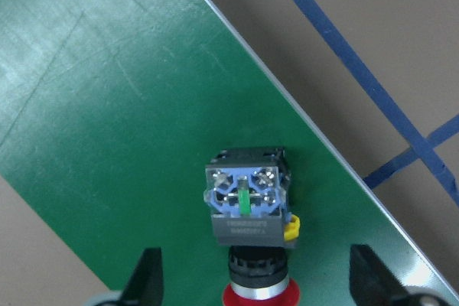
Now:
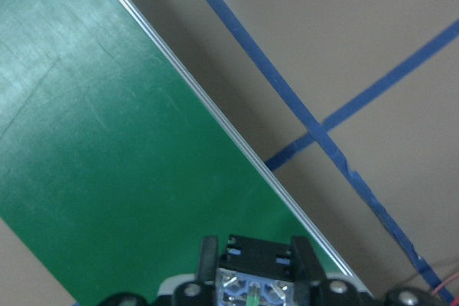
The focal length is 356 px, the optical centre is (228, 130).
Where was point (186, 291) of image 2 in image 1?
on the gripper
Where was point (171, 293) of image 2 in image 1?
on the gripper
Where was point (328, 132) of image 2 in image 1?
[435, 148]
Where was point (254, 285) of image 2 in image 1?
moved
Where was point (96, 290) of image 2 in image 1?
out of view
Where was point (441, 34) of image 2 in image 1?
out of view
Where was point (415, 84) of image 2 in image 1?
out of view
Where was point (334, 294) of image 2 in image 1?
on the gripper
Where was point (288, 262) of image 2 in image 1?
on the gripper
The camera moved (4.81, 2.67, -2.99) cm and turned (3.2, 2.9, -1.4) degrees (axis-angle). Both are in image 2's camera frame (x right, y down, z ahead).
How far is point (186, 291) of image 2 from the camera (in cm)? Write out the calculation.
Match in image 1: it moves with the camera, so can't triangulate
Depth ≈ 11.0 cm
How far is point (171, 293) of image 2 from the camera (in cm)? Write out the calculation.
Match in image 1: it moves with the camera, so can't triangulate
Depth ≈ 10.8 cm
